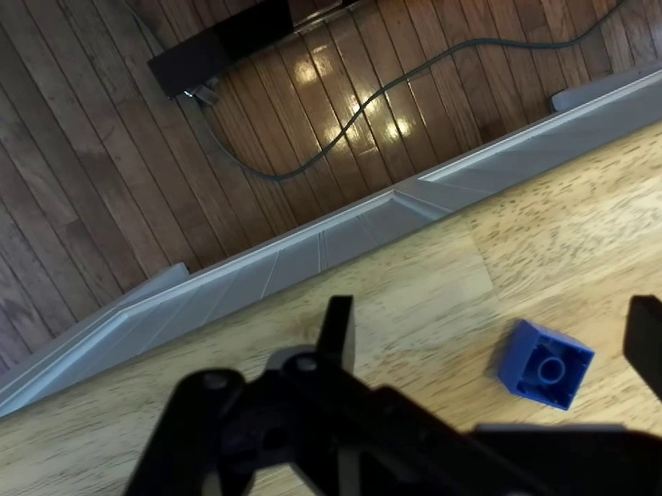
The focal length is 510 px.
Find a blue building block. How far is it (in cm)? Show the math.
Pixel: (545, 364)
Edge pixels: (507, 351), (581, 381)
Size in the image = √((581 − 507)² + (381 − 351)²) = 80 px
Actual size ≈ 3.6 cm
Distance = focal length × actual size ÷ size in the image = 510 × 3.6 ÷ 80 = 22.9 cm
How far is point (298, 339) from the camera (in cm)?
23.6
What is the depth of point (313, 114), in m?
1.11
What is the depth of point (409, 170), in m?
1.17
